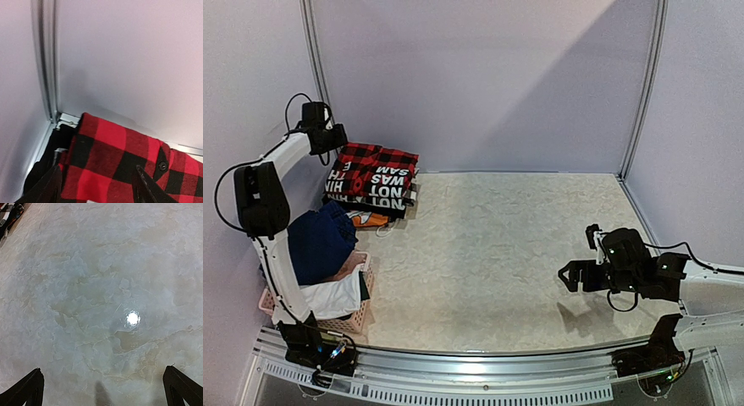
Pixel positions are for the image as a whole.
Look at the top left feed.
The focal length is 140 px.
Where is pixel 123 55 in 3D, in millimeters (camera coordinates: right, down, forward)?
(36, -73, 223)

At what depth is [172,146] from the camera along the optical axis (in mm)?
403

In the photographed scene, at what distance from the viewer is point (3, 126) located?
0.18 meters

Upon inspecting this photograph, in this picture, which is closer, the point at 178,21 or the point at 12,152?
the point at 178,21

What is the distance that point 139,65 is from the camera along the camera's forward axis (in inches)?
9.06

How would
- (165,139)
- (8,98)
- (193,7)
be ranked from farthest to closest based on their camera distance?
1. (165,139)
2. (8,98)
3. (193,7)

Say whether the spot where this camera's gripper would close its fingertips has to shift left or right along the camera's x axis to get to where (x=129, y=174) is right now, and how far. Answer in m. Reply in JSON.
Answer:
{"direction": "right", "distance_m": 0.041}

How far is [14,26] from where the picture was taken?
0.13 meters

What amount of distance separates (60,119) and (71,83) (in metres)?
0.15

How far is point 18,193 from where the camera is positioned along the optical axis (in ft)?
0.85

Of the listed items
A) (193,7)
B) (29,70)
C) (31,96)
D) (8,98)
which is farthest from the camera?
(31,96)

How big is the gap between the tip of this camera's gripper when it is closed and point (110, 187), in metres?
0.09

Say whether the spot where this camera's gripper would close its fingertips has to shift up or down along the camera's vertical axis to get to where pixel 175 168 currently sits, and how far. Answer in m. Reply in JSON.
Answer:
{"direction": "down", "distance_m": 0.060}

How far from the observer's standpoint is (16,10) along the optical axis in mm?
123

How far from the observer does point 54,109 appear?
36.4 cm

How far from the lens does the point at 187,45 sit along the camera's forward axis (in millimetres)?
179

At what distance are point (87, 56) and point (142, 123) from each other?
0.22 meters

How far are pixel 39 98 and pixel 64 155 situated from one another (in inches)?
6.20

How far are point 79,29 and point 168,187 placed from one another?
0.28 m

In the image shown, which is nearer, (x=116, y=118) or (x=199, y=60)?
(x=199, y=60)

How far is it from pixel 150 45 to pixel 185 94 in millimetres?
129

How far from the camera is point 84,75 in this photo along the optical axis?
27.4 cm

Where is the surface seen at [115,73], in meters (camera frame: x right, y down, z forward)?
(0.025, -0.050, 0.256)

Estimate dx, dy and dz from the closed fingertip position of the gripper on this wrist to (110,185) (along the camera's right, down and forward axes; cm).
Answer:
(1.5, 5.7, 7.2)

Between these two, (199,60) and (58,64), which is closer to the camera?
(199,60)

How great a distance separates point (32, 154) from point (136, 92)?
0.30m

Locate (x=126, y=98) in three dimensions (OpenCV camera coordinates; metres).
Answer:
(0.053, -0.006, 0.300)
